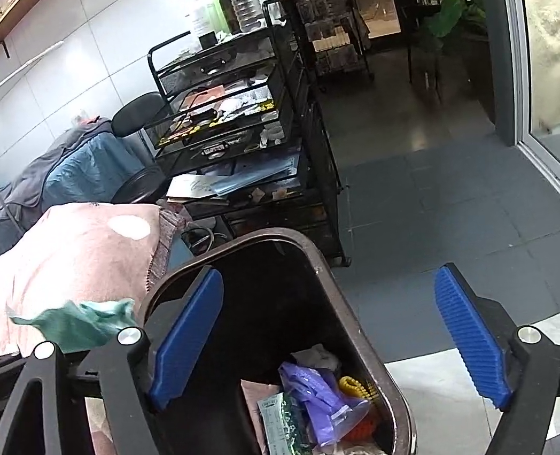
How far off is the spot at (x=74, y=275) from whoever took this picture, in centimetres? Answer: 34.5 centimetres.
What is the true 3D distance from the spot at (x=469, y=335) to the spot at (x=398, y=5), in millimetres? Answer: 4255 millimetres.
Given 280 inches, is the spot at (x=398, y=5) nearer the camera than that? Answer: Yes.
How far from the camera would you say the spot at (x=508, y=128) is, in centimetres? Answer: 122.5 centimetres.
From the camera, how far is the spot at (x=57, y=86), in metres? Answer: 1.324 metres.
